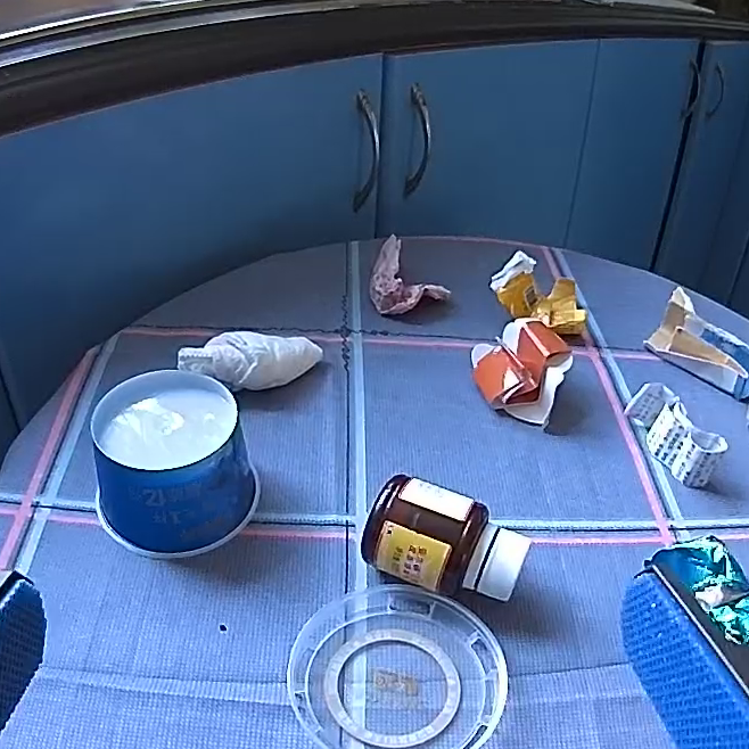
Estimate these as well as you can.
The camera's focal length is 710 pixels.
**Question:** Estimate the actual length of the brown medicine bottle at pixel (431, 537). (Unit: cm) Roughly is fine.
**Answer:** 7cm.

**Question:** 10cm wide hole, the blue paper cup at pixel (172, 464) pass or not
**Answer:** Yep.

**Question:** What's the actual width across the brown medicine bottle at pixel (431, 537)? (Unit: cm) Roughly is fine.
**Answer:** 4cm.

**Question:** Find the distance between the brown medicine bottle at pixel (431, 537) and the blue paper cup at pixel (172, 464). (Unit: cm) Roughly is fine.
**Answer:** 12cm.

